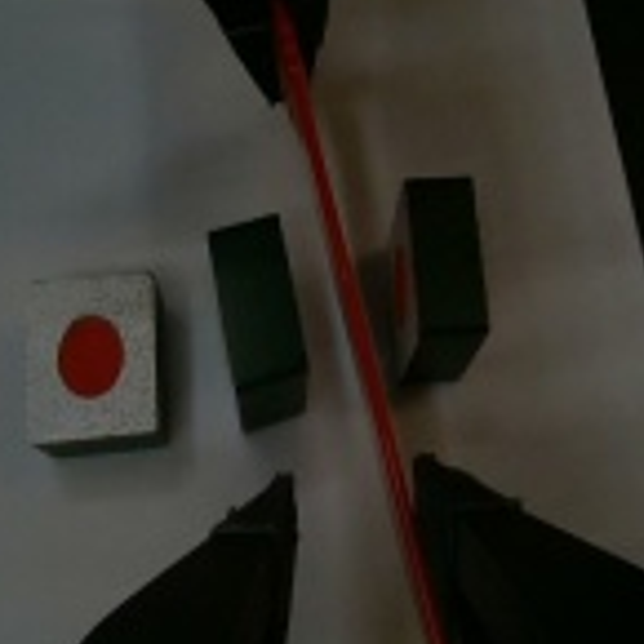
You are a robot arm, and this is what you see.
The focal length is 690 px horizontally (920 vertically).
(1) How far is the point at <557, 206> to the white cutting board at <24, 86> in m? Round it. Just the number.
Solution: 0.19
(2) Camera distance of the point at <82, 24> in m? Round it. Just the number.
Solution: 0.26
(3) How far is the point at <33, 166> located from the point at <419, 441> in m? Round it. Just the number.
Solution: 0.15
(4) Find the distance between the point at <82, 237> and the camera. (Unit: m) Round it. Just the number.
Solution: 0.24
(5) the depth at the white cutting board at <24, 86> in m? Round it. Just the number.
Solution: 0.25
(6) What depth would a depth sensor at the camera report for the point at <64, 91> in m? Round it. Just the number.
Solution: 0.25
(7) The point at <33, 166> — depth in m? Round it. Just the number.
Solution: 0.24
